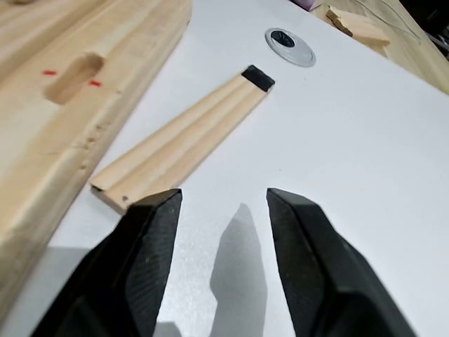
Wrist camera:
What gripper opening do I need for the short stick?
About 30 millimeters
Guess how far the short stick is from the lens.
About 122 millimeters
